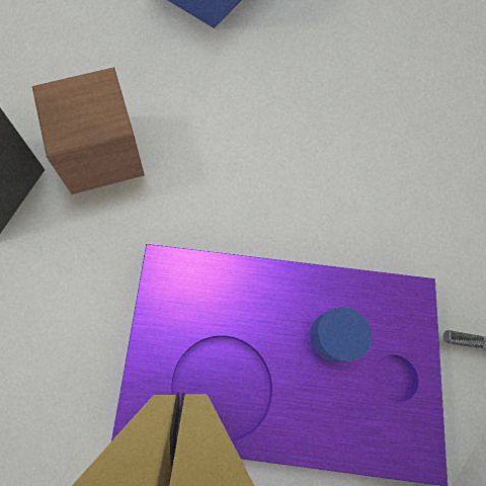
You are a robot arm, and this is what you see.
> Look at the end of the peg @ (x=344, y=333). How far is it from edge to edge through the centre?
0.022 metres
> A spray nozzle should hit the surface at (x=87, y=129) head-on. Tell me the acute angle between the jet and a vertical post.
0 degrees
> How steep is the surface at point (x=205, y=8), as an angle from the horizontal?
90 degrees
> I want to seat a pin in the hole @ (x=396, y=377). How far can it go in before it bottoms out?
0.005 metres
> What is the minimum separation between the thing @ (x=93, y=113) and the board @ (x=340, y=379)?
0.041 metres
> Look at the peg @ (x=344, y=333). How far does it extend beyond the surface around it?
0.013 metres
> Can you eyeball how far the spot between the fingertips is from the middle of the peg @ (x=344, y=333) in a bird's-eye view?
0.070 metres
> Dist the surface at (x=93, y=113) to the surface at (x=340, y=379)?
0.159 metres
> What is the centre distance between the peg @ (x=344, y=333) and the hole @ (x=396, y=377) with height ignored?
0.030 metres
